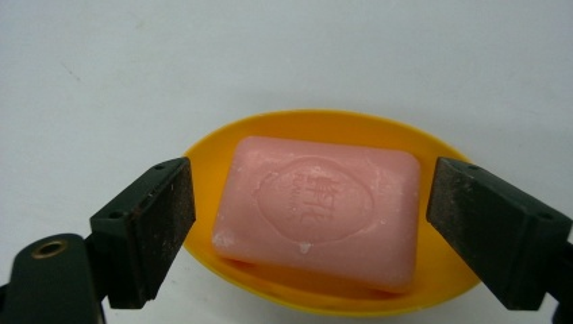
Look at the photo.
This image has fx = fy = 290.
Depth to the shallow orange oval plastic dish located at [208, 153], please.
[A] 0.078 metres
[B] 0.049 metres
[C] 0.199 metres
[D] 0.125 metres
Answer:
[D] 0.125 metres
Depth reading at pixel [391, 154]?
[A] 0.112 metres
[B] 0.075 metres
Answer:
[A] 0.112 metres
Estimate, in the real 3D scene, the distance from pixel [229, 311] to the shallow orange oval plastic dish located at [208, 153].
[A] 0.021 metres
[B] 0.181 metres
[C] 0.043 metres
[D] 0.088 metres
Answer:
[D] 0.088 metres
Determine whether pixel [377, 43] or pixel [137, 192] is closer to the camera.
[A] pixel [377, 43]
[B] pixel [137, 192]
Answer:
[B] pixel [137, 192]
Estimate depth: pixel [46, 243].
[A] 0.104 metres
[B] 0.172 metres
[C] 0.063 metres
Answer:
[C] 0.063 metres
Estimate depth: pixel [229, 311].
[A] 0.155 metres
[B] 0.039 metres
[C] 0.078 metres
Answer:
[A] 0.155 metres
